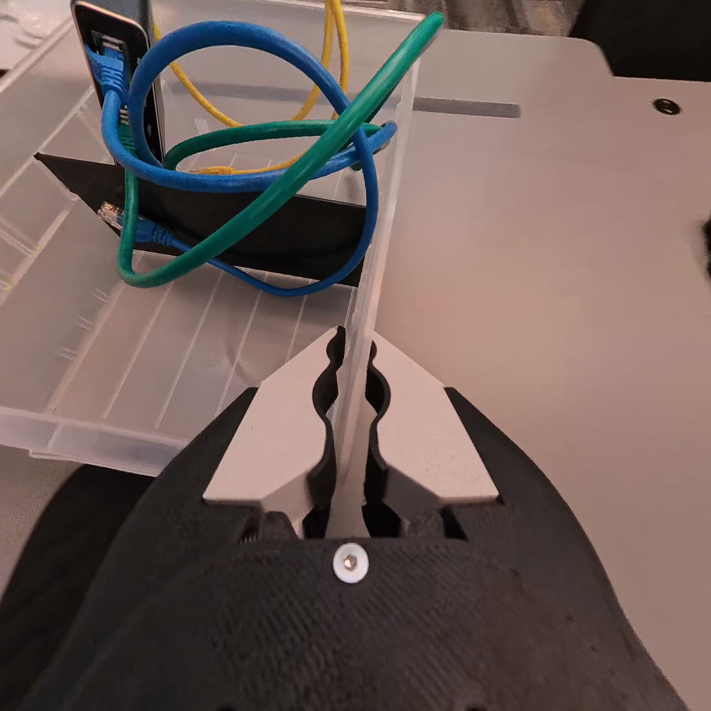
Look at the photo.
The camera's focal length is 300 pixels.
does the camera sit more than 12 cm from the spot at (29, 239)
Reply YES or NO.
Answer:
YES
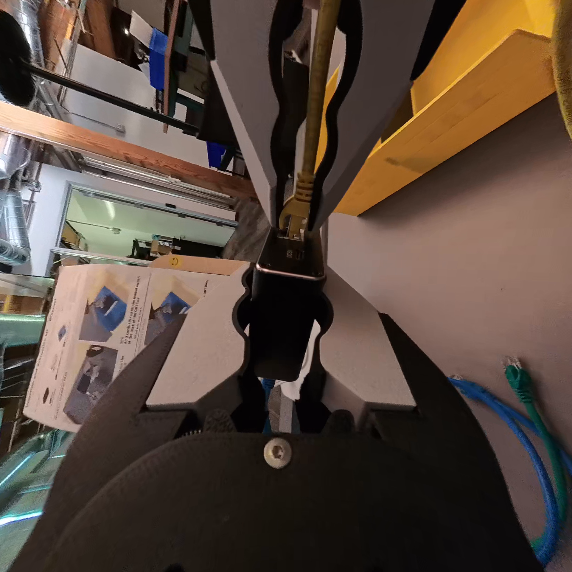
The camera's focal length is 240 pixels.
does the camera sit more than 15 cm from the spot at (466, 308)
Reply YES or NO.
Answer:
YES
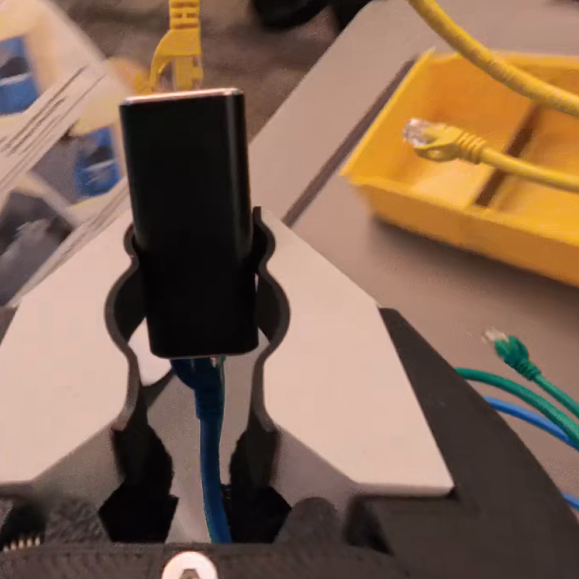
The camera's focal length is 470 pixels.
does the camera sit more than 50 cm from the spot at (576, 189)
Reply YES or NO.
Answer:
NO
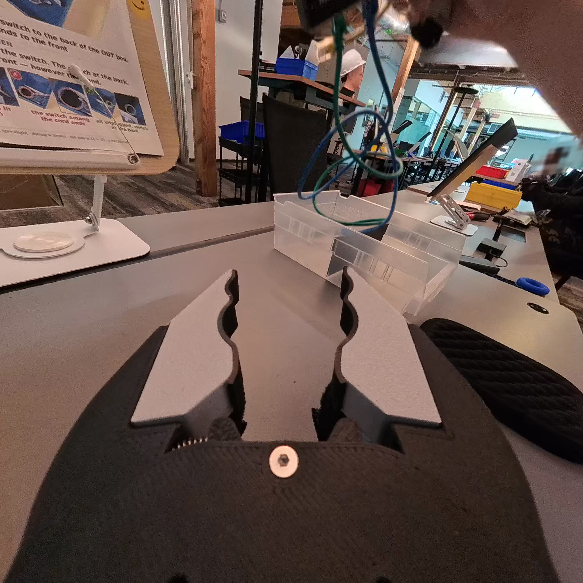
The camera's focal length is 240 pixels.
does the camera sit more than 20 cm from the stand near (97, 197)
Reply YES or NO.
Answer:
YES
